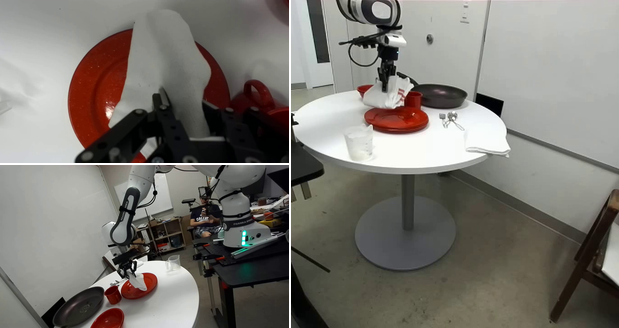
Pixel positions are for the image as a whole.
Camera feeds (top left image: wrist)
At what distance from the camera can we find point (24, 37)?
27.9cm

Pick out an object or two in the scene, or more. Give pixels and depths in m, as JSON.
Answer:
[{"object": "white cloth", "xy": [167, 51], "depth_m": 0.153}, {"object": "wide red plate", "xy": [86, 86], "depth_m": 0.269}]

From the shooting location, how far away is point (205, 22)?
260mm

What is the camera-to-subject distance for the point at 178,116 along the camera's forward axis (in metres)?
0.14

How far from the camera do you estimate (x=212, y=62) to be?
0.798ft

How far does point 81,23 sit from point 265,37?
0.967ft

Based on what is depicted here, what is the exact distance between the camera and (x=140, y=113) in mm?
119

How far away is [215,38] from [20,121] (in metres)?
0.39

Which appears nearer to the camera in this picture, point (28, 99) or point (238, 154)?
point (238, 154)

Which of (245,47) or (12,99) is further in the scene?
(12,99)

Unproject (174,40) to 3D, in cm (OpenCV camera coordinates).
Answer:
(2.7, -3.7, 14.9)

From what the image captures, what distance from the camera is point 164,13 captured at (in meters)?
0.15

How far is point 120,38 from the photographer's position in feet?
0.80

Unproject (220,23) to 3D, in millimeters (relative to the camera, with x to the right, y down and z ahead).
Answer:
(119, -92, 260)

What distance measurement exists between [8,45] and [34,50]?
4.6 cm

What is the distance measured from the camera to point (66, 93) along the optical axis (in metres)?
0.31

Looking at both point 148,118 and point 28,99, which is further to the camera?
point 28,99

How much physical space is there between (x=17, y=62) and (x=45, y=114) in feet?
0.35
